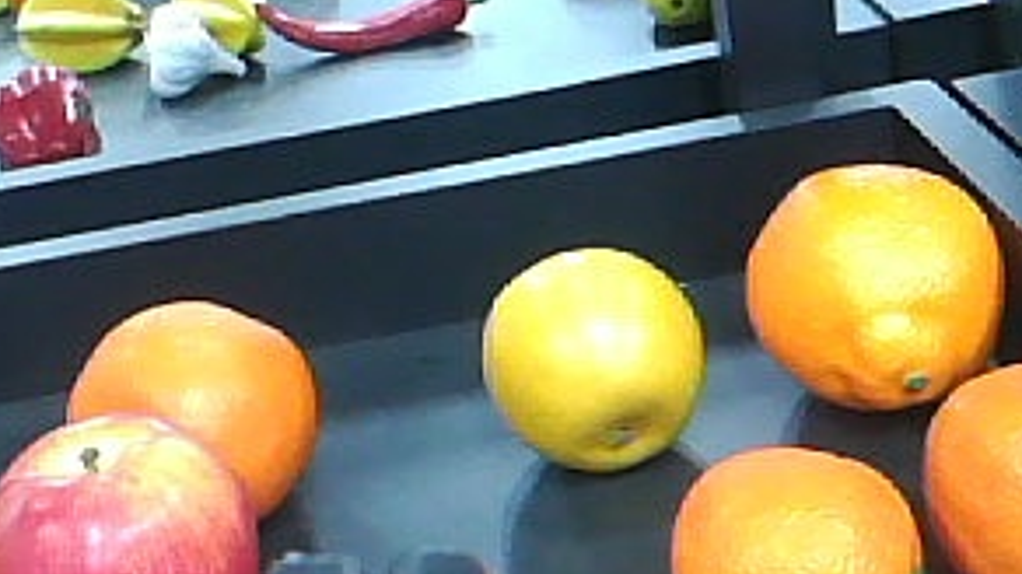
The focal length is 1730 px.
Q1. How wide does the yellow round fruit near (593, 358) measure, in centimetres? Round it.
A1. Best guess: 8 cm.

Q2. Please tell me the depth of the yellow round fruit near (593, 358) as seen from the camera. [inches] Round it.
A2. Approximately 25 in.

